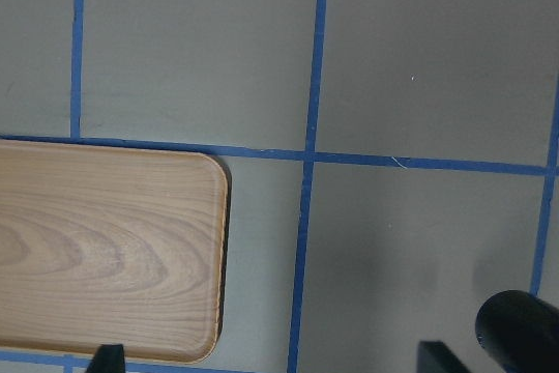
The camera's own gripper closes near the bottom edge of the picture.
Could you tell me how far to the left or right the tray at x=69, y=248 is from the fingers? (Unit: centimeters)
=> Best guess: 18.6 centimeters to the left.
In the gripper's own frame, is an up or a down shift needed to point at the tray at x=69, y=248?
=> Move down.
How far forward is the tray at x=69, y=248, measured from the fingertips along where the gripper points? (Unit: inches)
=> Approximately 13.6 inches.
